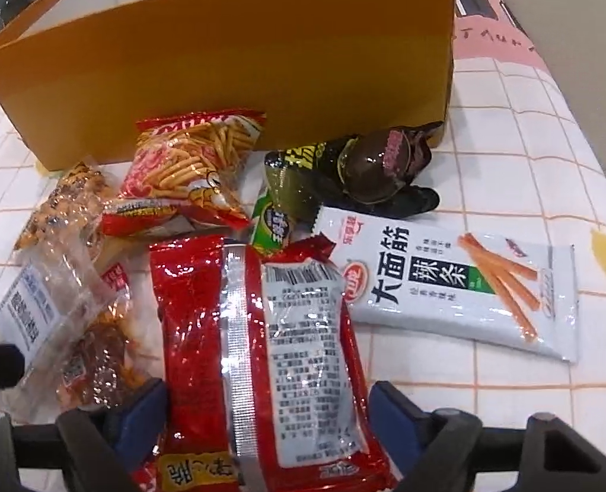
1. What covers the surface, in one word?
Tablecloth
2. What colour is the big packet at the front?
It is mostly red and silver.
3. Guess how far the dark wrapped snack seen at (371, 168) is from the lens.
222 mm
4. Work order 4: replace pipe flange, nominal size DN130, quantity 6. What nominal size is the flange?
DN130
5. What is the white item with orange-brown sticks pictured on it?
A packaged snack
6. depth from camera for the green packet seen at (282, 204)
219 mm
